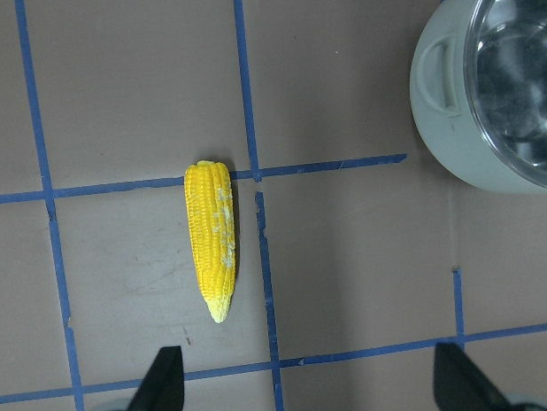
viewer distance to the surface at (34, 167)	47 cm
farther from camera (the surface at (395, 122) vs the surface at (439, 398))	The surface at (395, 122)
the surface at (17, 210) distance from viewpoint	48 cm
